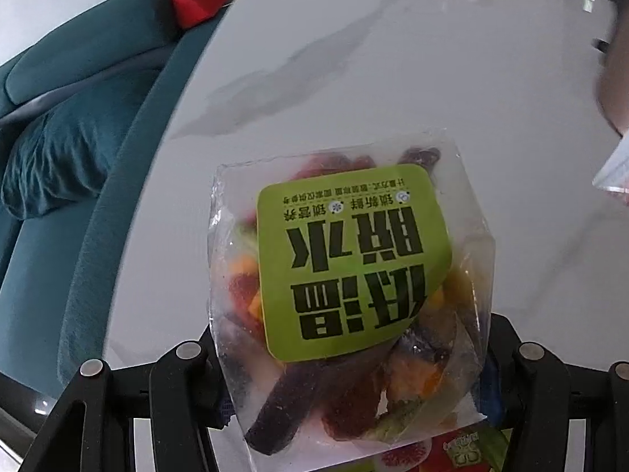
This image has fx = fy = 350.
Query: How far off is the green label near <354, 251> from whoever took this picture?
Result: ~0.068 metres.
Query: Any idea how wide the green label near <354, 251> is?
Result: ~0.038 metres.
